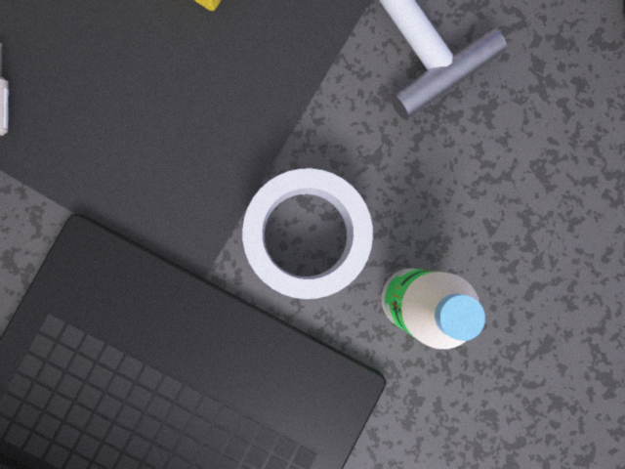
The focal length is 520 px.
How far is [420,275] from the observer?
400mm

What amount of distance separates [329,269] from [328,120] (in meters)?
0.137

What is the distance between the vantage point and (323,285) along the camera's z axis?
0.424 m

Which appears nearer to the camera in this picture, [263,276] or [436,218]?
[263,276]

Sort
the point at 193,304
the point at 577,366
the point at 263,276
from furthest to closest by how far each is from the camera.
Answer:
the point at 577,366, the point at 193,304, the point at 263,276

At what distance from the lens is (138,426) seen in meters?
0.446

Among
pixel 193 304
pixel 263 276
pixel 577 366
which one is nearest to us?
pixel 263 276

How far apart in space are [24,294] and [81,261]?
0.056 metres

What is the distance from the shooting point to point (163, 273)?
1.481ft

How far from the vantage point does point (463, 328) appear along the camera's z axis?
13.34 inches

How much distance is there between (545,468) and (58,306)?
0.464 m

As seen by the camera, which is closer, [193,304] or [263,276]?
[263,276]

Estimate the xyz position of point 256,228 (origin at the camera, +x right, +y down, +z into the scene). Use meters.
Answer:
(-0.046, -0.005, 0.423)

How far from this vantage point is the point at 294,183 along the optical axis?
16.77 inches

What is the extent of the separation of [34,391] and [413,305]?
329 mm

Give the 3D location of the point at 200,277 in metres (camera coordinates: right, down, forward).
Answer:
(-0.100, 0.038, 0.463)

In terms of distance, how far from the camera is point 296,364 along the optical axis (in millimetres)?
455

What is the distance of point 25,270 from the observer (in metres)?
0.459

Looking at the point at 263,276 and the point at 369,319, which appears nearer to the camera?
the point at 263,276

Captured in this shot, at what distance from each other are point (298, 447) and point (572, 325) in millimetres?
278

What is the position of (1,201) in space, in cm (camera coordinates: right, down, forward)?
(-27.8, -2.9, 46.0)

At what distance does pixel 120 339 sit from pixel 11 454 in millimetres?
133

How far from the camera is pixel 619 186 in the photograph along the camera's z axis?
0.490 metres
